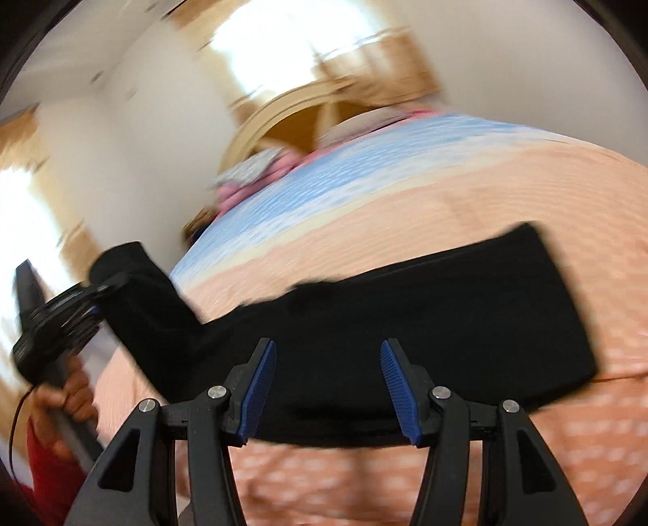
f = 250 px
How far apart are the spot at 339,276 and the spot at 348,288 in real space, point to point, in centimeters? My estimate is 3.5 cm.
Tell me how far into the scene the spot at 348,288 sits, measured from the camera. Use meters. About 0.235 m from the camera.
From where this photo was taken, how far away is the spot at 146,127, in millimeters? Its depth is about 1502 mm.
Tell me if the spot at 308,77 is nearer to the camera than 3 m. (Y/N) Y
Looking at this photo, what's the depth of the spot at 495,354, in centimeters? About 12.3 cm from the camera.
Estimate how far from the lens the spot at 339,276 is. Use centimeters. The spot at 339,276 sits about 26.7 cm away.
